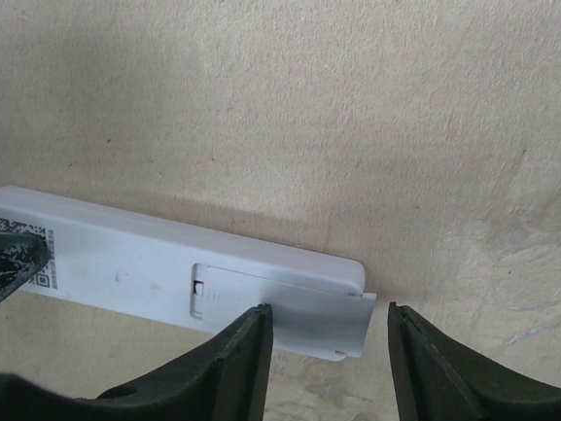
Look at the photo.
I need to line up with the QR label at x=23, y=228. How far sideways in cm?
11.0 to the left
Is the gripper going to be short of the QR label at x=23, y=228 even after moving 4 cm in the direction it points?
nope
